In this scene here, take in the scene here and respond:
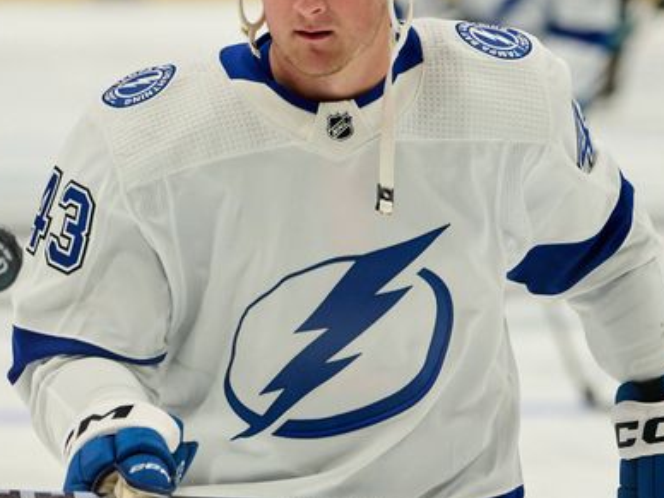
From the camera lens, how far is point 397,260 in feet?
12.1

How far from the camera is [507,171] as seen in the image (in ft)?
12.3

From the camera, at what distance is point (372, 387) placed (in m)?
3.72

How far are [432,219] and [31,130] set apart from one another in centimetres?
1316

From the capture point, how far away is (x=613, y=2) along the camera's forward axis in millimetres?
10031

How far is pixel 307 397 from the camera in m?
3.71

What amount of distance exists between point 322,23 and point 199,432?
420 mm

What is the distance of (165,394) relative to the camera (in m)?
3.82

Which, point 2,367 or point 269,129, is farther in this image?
point 2,367

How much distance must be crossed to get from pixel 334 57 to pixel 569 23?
20.1 feet

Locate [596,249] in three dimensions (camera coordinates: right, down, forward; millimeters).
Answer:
(257, 0, 3943)

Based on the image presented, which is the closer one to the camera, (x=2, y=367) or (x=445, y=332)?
(x=445, y=332)

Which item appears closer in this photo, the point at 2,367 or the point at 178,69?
the point at 178,69

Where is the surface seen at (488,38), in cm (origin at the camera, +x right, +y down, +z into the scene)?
(15, -20, 392)

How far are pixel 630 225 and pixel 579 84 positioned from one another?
585 cm

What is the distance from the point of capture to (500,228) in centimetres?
381

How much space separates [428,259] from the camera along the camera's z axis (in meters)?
3.71

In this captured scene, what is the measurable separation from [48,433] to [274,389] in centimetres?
22

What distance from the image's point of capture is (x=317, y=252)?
3655 millimetres

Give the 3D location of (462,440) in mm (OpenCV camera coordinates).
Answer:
(124, 181, 3828)

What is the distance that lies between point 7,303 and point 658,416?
6987 mm
